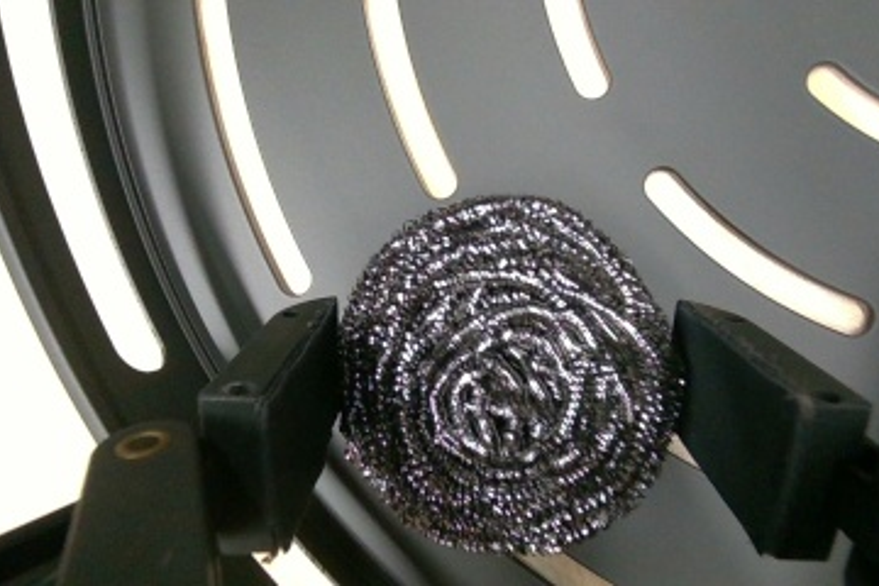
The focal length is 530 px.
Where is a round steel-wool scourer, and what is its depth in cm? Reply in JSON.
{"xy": [513, 377], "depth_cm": 7.2}
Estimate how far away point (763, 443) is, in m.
0.067
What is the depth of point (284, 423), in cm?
6.8
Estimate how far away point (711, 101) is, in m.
0.117
